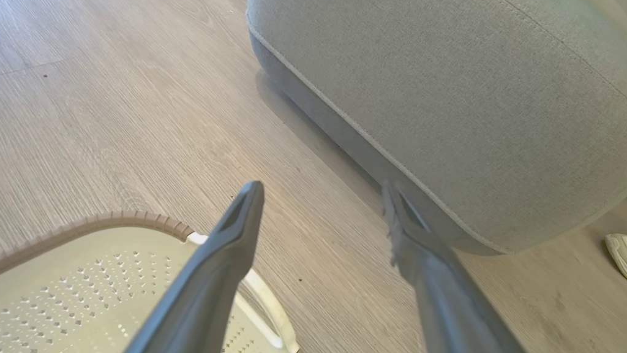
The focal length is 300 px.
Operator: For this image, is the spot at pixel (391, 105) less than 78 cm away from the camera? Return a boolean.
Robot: true
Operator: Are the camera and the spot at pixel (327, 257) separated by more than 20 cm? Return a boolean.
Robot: true
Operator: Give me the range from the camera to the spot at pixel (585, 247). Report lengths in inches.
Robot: 25.5 in
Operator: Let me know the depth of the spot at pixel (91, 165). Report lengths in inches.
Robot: 15.4 in
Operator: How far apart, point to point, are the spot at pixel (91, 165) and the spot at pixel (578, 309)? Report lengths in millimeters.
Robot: 839 mm
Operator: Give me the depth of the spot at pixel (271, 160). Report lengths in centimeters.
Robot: 49.1 cm
